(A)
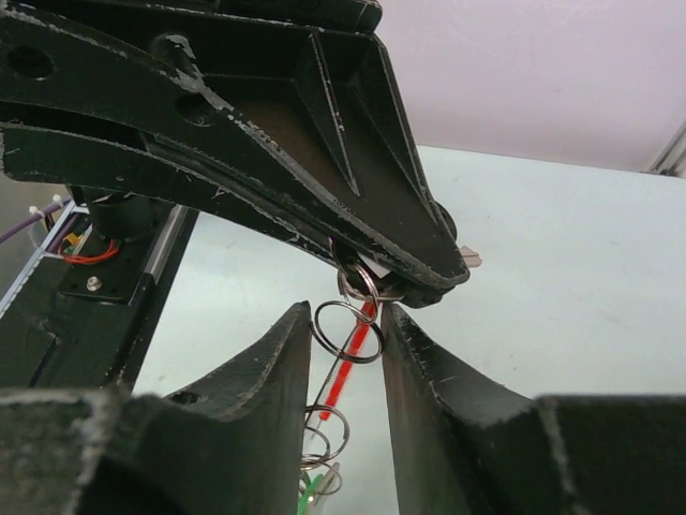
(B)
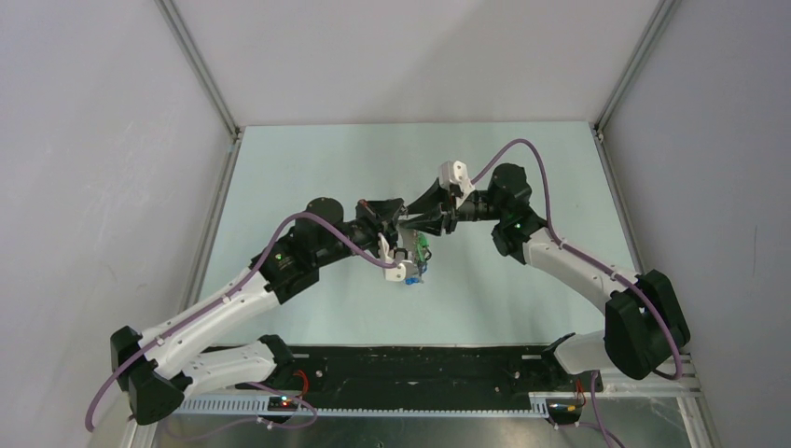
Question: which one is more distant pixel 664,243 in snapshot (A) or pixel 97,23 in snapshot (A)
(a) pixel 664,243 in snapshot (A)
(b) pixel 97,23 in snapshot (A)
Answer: a

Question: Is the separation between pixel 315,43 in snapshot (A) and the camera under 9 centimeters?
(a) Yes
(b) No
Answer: b

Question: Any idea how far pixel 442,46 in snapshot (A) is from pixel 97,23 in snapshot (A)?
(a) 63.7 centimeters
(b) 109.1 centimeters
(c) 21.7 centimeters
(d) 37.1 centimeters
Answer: a

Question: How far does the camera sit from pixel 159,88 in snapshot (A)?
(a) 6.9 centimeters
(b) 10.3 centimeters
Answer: b

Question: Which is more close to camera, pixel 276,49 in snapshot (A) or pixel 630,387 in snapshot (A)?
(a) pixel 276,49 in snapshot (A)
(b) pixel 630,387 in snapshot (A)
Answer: a

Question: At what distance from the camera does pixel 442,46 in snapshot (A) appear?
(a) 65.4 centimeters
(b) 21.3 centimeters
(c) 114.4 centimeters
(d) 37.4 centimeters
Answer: a

